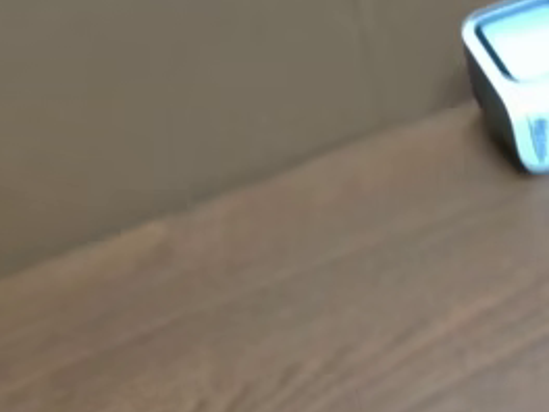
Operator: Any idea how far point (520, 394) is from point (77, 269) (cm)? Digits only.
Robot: 40.2
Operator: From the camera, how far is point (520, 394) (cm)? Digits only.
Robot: 35.2
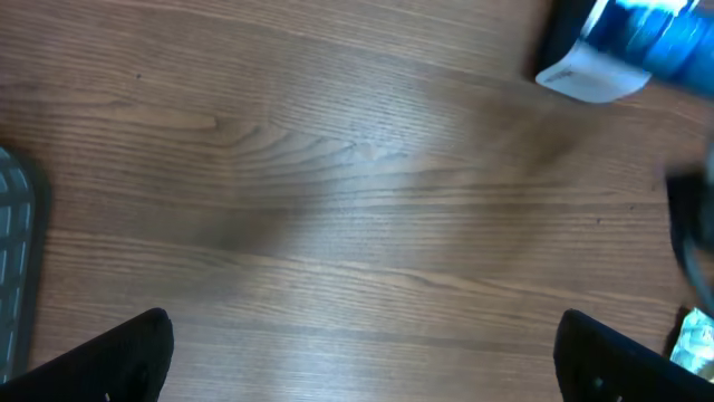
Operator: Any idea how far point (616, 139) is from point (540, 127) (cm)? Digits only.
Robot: 9.9
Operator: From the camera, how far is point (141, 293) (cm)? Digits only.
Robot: 34.2
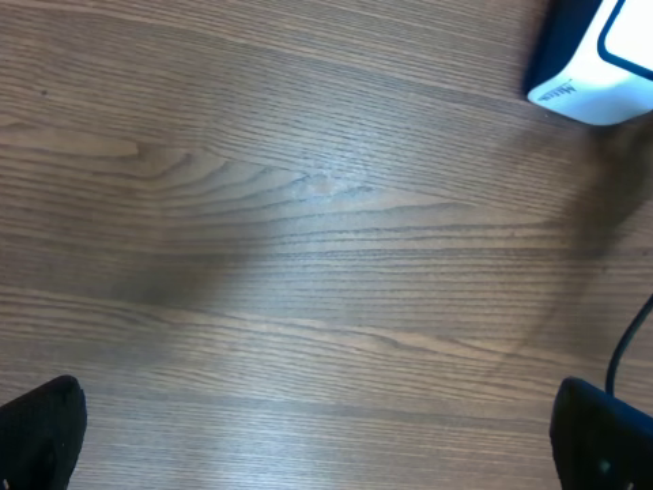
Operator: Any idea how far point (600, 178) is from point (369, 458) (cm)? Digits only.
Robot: 33.4
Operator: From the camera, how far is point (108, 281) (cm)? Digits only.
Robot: 33.8
